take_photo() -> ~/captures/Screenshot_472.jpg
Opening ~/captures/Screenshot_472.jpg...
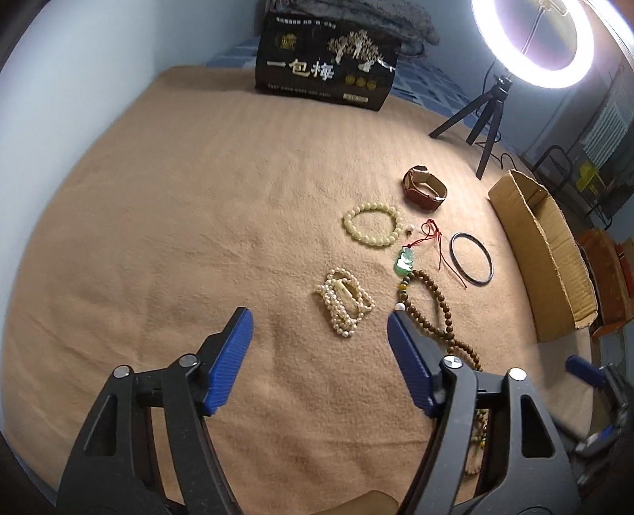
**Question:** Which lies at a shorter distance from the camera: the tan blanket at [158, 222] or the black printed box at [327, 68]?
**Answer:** the tan blanket

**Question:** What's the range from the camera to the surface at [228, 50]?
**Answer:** 547 millimetres

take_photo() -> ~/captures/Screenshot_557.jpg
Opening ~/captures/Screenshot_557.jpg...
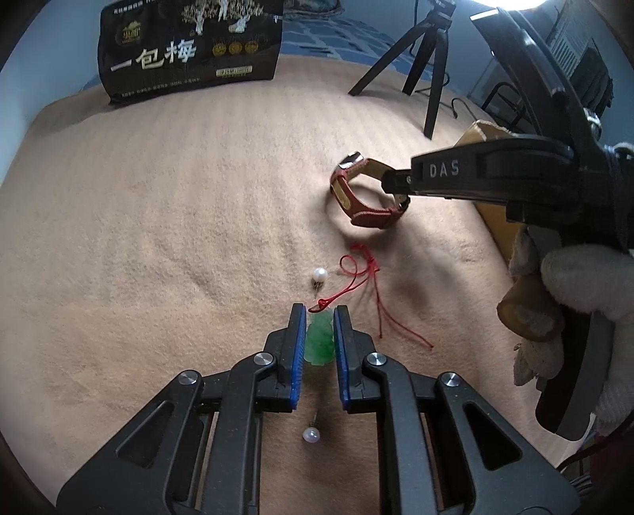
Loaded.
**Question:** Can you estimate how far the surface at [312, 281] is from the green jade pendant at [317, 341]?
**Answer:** 40 millimetres

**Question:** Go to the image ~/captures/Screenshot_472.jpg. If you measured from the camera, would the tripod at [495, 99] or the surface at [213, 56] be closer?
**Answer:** the tripod at [495, 99]

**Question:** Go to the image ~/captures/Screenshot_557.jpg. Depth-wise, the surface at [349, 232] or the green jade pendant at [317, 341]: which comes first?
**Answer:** the green jade pendant at [317, 341]

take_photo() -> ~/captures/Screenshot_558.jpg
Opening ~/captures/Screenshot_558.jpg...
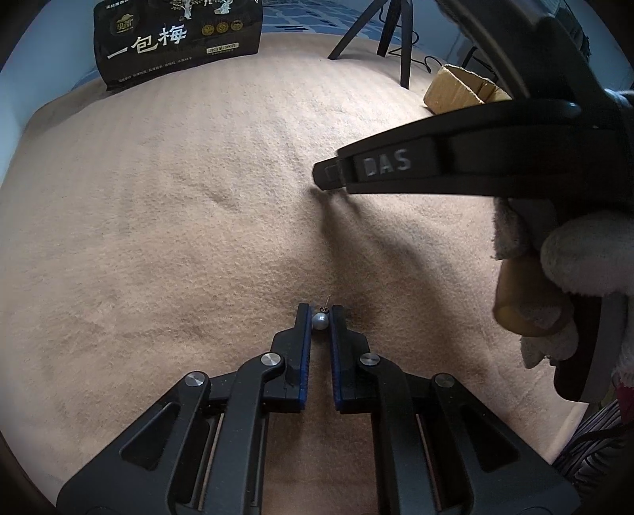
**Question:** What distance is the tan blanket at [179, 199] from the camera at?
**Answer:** 139 millimetres

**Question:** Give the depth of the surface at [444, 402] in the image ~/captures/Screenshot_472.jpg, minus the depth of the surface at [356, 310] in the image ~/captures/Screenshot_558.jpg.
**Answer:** -71 millimetres

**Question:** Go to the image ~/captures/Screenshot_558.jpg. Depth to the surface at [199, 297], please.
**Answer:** 117 millimetres

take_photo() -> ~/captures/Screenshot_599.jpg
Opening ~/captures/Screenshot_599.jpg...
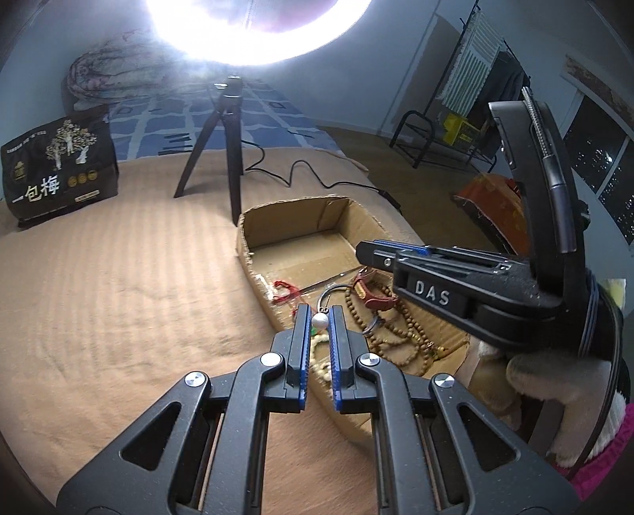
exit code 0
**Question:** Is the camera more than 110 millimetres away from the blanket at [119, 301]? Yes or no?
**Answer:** yes

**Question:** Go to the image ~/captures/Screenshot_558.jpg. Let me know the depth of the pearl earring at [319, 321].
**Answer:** 117 millimetres

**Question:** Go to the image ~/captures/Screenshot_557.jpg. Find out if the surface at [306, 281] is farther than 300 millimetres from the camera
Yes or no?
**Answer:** no

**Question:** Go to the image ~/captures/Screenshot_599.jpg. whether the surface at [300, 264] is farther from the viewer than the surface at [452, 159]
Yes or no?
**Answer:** no

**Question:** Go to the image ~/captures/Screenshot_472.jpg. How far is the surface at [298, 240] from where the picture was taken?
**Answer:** 212 millimetres

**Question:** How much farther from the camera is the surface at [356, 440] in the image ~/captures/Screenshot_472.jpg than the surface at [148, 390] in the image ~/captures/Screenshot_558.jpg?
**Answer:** 47 millimetres

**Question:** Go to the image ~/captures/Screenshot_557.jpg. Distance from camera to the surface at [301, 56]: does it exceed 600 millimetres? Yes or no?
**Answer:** no

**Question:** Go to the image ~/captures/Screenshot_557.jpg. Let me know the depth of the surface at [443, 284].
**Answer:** 163 millimetres

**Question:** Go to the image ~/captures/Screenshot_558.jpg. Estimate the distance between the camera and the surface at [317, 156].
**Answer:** 173 millimetres

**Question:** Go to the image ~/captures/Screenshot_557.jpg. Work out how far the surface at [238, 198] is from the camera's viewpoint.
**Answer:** 163 millimetres

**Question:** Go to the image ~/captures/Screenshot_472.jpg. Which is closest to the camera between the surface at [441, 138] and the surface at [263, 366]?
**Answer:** the surface at [263, 366]

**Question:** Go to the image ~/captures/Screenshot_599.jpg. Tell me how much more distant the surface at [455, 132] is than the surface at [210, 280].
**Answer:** 1358 millimetres

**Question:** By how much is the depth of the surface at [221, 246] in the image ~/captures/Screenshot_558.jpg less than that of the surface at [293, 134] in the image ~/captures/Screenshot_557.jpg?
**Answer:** 78 millimetres

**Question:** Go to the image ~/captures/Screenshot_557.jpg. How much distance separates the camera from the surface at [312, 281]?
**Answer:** 145 millimetres

